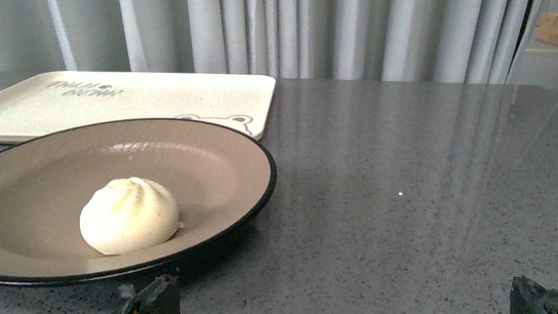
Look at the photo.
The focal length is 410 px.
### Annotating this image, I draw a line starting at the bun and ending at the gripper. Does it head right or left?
Right.

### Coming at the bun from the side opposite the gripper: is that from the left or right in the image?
Left.

